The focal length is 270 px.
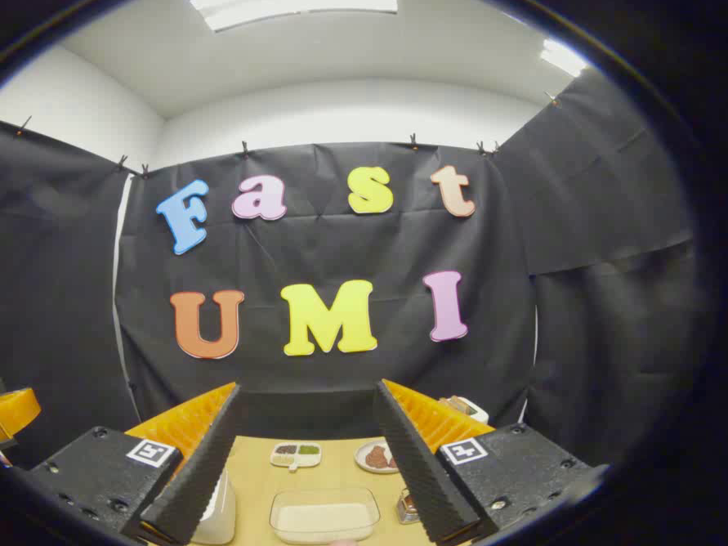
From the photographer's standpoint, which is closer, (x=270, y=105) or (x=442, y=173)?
(x=442, y=173)

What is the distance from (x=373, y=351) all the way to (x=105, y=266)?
115.3cm

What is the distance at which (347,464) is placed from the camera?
2.007ft

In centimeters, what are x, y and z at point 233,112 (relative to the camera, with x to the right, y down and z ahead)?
(-88.1, -141.5, 144.5)

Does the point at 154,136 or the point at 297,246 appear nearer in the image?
the point at 297,246

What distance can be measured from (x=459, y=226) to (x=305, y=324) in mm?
839

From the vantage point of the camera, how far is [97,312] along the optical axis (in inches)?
23.89

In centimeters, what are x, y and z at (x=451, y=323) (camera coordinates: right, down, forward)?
(36.7, 22.4, 102.0)

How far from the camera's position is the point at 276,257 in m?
1.012

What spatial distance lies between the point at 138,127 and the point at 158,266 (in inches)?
54.50

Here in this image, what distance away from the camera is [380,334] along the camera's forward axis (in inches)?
39.09

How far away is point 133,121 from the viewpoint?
3.197 feet

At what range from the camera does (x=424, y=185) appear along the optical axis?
118.3 cm

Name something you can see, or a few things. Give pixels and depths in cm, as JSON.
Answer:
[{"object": "small plate", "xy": [376, 456], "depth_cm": 64.2}]

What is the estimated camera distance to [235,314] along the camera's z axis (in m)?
0.923

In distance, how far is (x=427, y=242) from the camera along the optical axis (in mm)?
1105

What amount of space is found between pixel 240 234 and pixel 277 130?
0.978 m

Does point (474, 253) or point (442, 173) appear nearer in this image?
point (474, 253)
